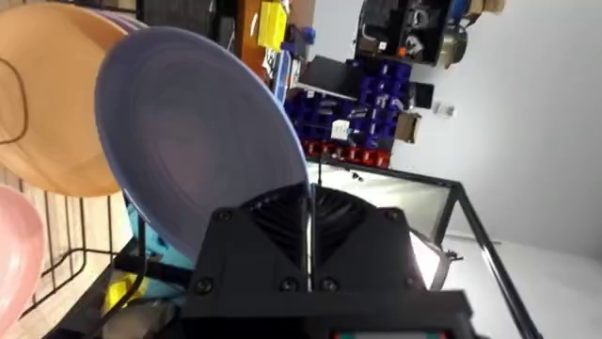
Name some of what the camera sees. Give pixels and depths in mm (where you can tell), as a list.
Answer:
- peach plate (47,112): 324 mm
- light-blue plate (203,141)

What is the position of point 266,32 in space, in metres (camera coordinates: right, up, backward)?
(-0.162, 0.556, -1.446)

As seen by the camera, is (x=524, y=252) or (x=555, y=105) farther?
(x=524, y=252)

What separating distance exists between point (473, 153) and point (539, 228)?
1.319 metres

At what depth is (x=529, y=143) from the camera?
3924mm

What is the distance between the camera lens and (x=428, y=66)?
12.423 feet

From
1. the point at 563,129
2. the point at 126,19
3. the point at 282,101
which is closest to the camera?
the point at 126,19

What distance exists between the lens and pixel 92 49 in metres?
0.313

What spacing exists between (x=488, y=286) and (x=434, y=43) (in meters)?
2.365

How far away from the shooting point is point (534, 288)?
372.9 centimetres

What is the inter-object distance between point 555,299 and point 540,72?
241.1 cm

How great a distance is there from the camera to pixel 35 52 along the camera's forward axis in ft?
0.998

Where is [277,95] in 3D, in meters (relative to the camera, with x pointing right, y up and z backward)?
(-0.152, 0.373, -1.857)

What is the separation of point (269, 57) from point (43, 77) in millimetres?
1441

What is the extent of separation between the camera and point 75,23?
29.9 centimetres

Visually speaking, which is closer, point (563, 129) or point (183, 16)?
point (183, 16)

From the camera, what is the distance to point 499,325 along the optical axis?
276.4cm

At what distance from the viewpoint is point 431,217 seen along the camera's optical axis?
2.437 m
